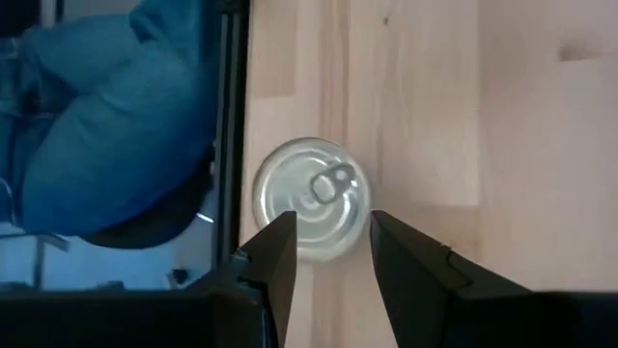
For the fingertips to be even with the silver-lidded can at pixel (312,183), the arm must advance 98 mm.
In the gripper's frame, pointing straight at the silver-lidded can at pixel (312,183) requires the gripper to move down.
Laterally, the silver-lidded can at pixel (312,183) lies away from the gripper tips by 7 mm to the left.
